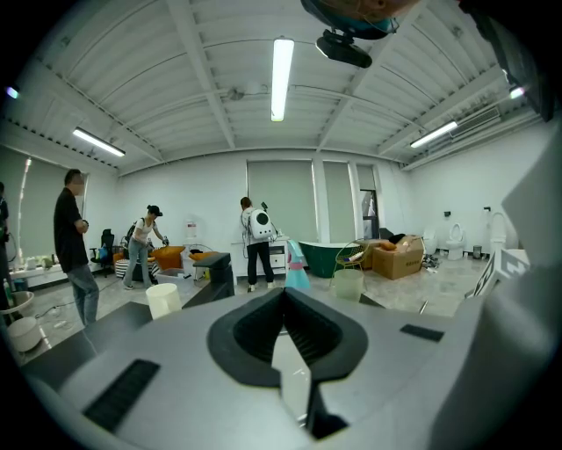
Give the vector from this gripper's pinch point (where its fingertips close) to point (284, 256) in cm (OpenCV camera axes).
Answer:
(4.4, 50.6, 215.8)

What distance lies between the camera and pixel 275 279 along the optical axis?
2.338m

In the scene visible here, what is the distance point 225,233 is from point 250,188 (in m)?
1.122

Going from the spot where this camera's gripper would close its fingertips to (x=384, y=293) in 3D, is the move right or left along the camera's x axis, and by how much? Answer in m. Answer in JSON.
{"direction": "right", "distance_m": 1.355}

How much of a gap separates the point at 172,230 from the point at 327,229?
3559 mm

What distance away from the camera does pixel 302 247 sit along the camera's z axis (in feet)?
7.773

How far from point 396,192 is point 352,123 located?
2.410 meters

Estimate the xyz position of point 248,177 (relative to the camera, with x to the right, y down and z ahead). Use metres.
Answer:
(-0.743, -1.062, 2.852)

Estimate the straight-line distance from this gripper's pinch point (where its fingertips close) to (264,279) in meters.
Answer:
2.439

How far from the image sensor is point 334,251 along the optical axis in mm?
2114

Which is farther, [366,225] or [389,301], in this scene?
[366,225]

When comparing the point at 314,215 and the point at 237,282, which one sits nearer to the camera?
the point at 237,282

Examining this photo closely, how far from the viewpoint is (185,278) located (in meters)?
1.851

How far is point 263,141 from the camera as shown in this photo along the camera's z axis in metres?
2.552

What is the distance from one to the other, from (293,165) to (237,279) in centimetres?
272.9

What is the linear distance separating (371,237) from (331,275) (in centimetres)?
201.4

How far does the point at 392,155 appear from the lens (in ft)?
9.228

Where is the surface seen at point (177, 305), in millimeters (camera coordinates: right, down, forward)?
(-263, 206, 253)

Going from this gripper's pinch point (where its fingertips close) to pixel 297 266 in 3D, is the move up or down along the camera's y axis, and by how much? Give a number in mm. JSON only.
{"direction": "down", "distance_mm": 48}

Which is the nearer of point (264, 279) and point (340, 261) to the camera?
point (340, 261)

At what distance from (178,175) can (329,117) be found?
345.7cm

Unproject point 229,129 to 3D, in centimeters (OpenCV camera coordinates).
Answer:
(-95.0, -171.9, 202.3)

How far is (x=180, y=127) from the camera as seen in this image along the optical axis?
69.66 inches

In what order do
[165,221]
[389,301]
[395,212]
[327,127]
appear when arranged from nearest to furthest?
[389,301] < [327,127] < [165,221] < [395,212]

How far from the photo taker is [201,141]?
232.4 cm

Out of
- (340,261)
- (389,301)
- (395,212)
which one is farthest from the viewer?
(395,212)

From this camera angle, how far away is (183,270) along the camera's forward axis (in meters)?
2.215
